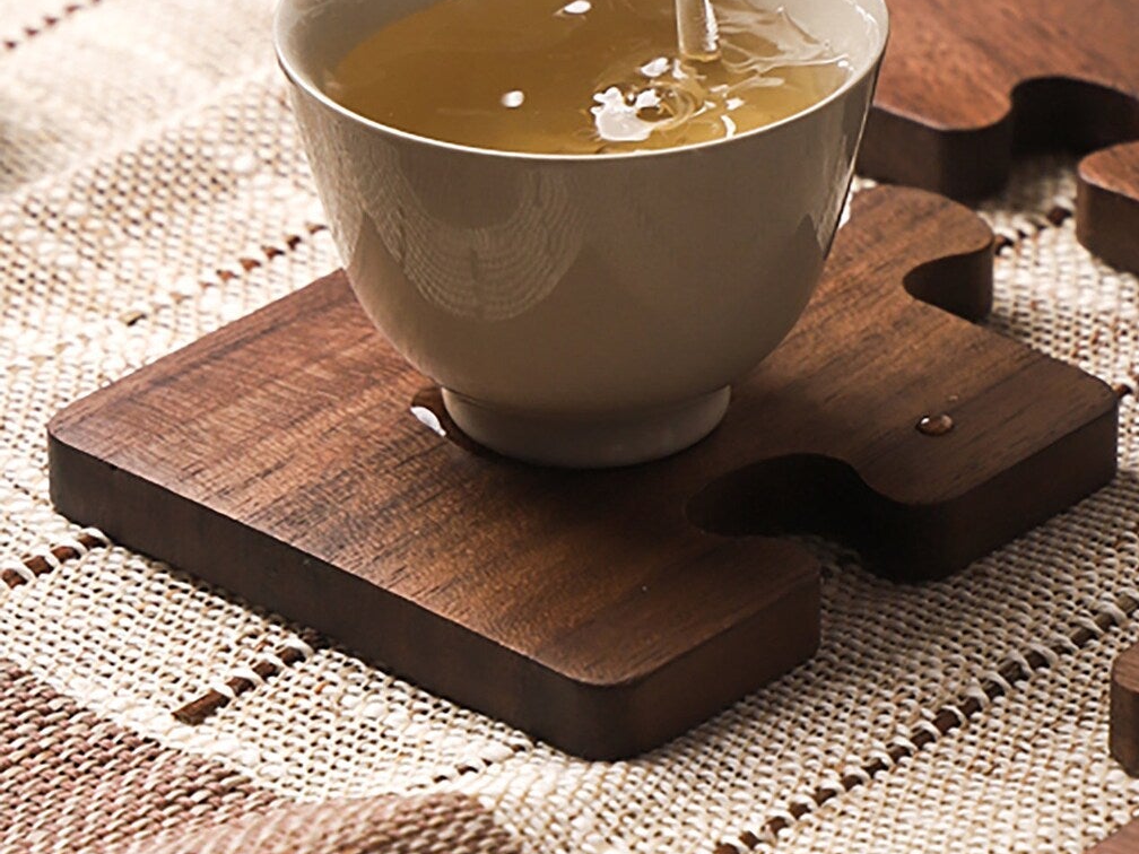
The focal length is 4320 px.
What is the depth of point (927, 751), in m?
0.460
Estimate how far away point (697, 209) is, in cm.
46.2
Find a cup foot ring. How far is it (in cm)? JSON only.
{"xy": [588, 433], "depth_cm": 48.4}
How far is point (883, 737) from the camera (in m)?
0.461
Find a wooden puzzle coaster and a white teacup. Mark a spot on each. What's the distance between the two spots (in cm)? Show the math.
Wooden puzzle coaster: pixel (597, 550), depth ≈ 47.1 cm
White teacup: pixel (582, 233), depth ≈ 45.9 cm
Gap across the image ≈ 3.5 cm
Depth gap = 47.1 - 45.9 = 1.2 cm
Distance = sqrt(gap across the image^2 + depth gap^2) = sqrt(3.5^2 + 1.2^2) = 3.7 cm
